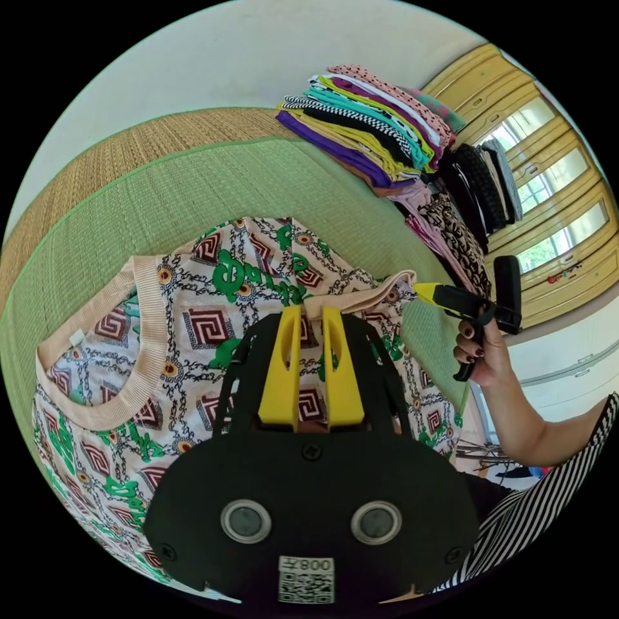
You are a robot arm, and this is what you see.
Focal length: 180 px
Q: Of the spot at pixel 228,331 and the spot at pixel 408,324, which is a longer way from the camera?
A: The spot at pixel 408,324.
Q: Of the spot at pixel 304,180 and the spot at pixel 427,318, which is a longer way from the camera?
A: The spot at pixel 427,318.
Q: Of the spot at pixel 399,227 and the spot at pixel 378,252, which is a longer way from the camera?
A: The spot at pixel 399,227.
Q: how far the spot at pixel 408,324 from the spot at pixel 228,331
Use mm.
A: 356 mm.
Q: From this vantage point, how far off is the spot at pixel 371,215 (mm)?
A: 428 mm.
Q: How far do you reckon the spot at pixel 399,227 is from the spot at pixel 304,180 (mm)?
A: 316 mm.
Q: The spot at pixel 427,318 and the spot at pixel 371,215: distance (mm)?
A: 309 mm.
